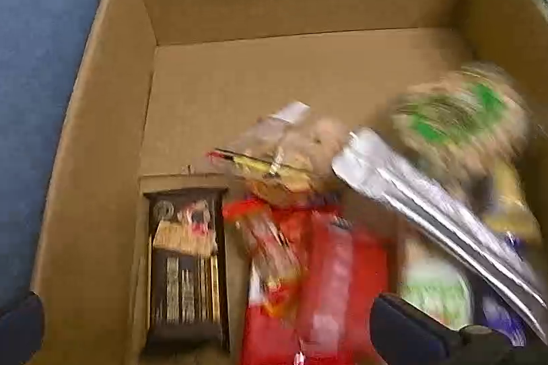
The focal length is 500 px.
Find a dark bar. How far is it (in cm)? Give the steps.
Location: (187, 265)
Edges: (148, 271), (225, 268)
Span in the image = sqrt((225 - 148)^2 + (271 - 268)^2) = 77 px
Physical span: about 4.5 cm
Depth = focal length * physical span / span in the image = 500 * 4.5 / 77 = 29.2 cm
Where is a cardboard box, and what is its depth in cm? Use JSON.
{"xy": [102, 103], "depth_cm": 29.9}
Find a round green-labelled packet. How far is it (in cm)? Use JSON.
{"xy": [459, 123], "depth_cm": 26.8}
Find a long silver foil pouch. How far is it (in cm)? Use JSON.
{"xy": [432, 217], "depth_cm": 25.2}
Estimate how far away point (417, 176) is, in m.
0.267
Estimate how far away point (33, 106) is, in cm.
26.4
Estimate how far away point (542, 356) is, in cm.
7.9
